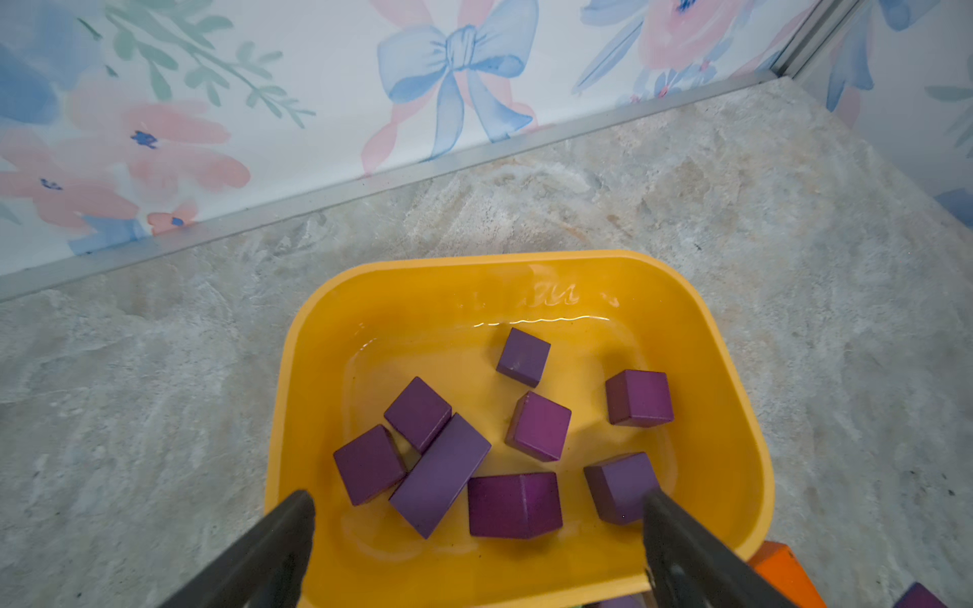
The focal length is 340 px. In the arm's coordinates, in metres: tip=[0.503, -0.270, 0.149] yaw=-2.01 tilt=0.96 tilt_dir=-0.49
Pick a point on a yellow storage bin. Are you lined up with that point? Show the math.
Yellow storage bin: at (548, 286)
Where the gripper would land if lowered vertically: (463, 503)
Error right in the image ~ 0.054 m
Error up in the image ~ 0.121 m
Image right, in the arm's axes = (cos(yaw), sin(yaw)) = (cos(-2.01), sin(-2.01)) = (-0.425, -0.905)
Image up, in the arm's axes = (-sin(yaw), cos(yaw)) = (0.905, -0.425)
Move = error right * image right + error up * image up = 0.054 * (-0.425, -0.905) + 0.121 * (0.905, -0.425) = (0.087, -0.100) m
Goal = tip + move = (0.503, -0.270) + (0.087, -0.100) = (0.590, -0.370) m
Length of the move = sqrt(0.087**2 + (-0.100)**2) = 0.133 m
Lined up (within 0.02 m)? 0.133 >= 0.02, so no
